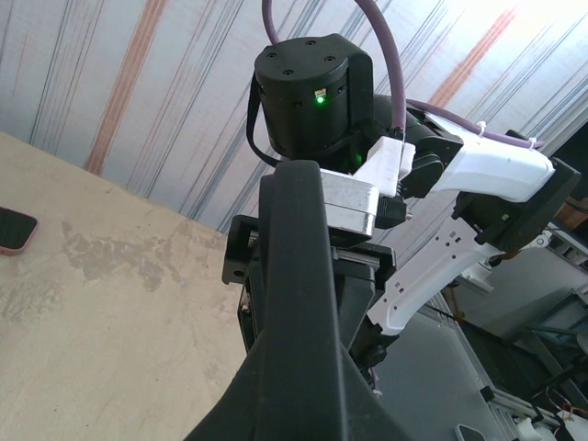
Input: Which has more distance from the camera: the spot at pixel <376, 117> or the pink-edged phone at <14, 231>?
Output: the pink-edged phone at <14, 231>
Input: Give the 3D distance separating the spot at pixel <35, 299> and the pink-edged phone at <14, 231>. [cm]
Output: about 10.9 cm
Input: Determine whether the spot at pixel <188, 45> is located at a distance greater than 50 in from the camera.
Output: nope
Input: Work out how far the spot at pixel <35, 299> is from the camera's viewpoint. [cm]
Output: about 42.9 cm
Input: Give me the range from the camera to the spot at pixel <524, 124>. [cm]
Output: about 74.3 cm
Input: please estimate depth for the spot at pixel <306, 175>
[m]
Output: about 0.090 m
